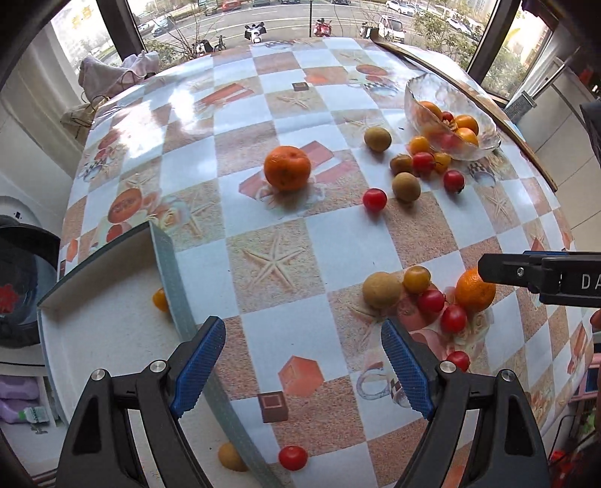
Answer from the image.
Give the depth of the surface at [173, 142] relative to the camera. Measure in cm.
In this image, the depth of the surface at [173, 142] is roughly 21.5 cm.
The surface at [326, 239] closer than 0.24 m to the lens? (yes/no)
yes
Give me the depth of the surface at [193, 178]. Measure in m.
The camera sees the surface at [193, 178] at a depth of 0.199 m.
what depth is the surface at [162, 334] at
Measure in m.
Measured from the camera, the surface at [162, 334] is 0.153 m away.
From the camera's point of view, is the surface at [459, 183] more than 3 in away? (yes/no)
yes
